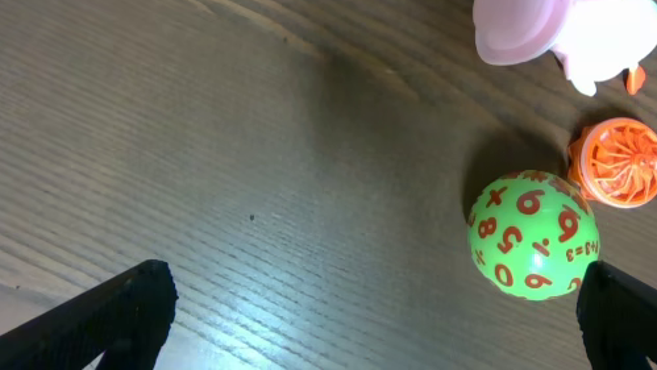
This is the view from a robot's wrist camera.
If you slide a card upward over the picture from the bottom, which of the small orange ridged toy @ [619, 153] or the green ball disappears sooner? the green ball
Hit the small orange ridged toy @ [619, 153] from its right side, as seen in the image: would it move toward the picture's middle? yes
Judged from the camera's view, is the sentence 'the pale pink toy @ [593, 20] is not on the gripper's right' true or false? false
